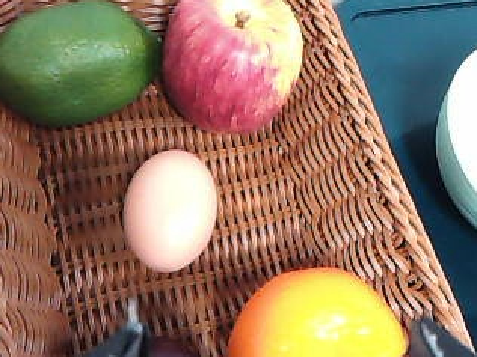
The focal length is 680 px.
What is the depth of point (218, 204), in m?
0.364
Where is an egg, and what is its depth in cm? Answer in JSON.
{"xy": [169, 211], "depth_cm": 31.3}
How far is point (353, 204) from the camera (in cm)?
35.0
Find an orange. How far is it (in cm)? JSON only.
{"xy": [317, 344], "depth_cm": 28.3}
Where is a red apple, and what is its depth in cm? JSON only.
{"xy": [233, 38], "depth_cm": 32.2}
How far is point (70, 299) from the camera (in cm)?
32.5
